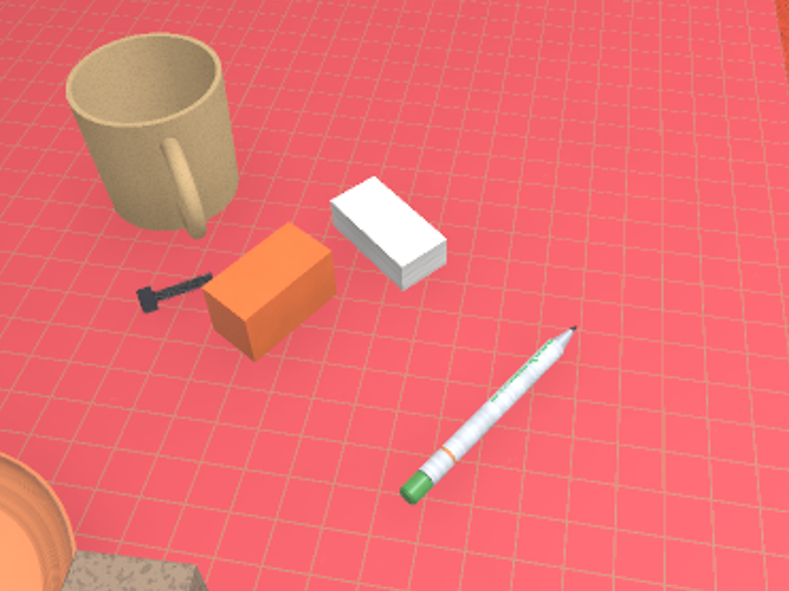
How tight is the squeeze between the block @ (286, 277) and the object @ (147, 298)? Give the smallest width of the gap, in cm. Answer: 2.0 cm
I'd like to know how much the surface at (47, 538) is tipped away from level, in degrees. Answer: 31°
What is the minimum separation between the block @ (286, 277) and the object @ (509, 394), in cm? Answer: 10.5 cm
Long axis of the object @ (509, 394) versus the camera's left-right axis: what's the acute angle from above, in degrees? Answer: 46°
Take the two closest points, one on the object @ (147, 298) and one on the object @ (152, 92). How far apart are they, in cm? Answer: 1.8 cm
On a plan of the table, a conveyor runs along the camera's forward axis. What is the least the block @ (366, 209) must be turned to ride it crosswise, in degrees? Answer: 52°
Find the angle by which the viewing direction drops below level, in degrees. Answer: 51°
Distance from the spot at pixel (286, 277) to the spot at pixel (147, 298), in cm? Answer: 8.0 cm
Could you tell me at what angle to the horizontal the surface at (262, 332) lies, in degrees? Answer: 90°
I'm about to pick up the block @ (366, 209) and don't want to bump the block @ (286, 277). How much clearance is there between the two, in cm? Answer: 2.9 cm
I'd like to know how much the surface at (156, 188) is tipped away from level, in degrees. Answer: 87°
